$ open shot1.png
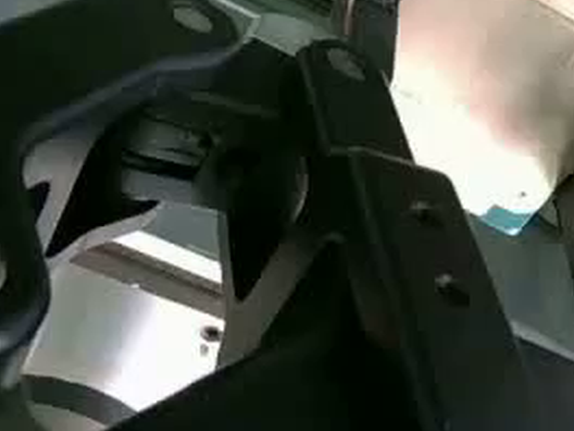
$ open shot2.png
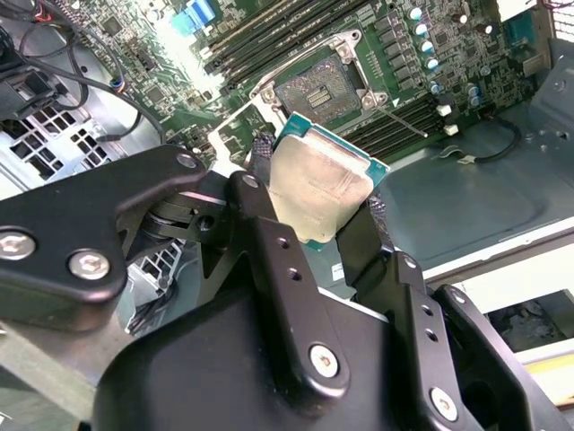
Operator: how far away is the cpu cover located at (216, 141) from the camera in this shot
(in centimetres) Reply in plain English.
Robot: Looking through the camera, the cpu cover located at (216, 141) is about 28.5 cm away.
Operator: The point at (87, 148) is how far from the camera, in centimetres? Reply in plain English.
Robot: The camera sees the point at (87, 148) at a depth of 32.7 cm.
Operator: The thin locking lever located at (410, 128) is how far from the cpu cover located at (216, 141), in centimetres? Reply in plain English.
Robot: The cpu cover located at (216, 141) and the thin locking lever located at (410, 128) are 17.0 cm apart.
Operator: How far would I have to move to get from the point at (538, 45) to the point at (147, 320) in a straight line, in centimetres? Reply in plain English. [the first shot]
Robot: The segment joining the point at (538, 45) and the point at (147, 320) has a length of 32.0 cm.
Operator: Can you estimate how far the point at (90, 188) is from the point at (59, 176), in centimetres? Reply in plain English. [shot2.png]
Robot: Taking depth into account, the point at (59, 176) and the point at (90, 188) are 25.3 cm apart.
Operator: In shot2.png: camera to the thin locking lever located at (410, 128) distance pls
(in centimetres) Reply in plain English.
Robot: Seen from the camera, the thin locking lever located at (410, 128) lies at a depth of 31.6 cm.
